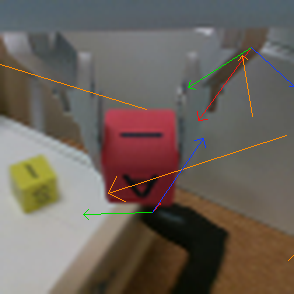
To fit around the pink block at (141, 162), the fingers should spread 37 mm.
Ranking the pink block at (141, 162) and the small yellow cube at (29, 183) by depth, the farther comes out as the small yellow cube.
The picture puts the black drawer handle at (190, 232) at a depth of 317 mm.
